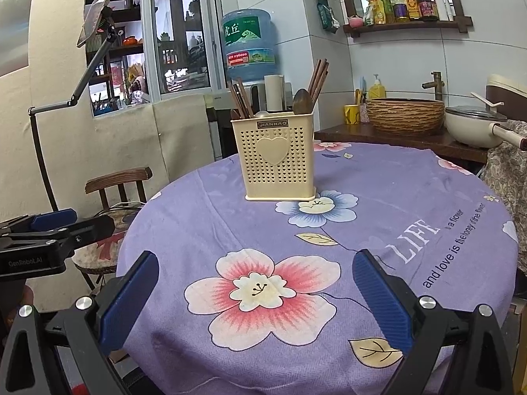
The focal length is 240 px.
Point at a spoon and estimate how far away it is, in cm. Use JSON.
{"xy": [301, 104], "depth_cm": 40.0}
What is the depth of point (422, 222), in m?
0.289
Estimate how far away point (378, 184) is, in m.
0.445
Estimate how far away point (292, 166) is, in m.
0.420
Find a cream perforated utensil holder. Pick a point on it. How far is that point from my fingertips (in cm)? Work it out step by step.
Where the fingertips would meet: at (256, 248), depth: about 12.9 cm
Cream perforated utensil holder: at (275, 145), depth: about 41.0 cm
Forward = object depth - fingertip depth = 41.0 - 12.9 = 28.1 cm
Right of the fingertips: about 3.5 cm
Down from the fingertips: about -9.9 cm
Straight-line distance = sqrt(forward^2 + right^2 + down^2) = sqrt(28.1^2 + 3.5^2 + (-9.9)^2) = 30.0 cm
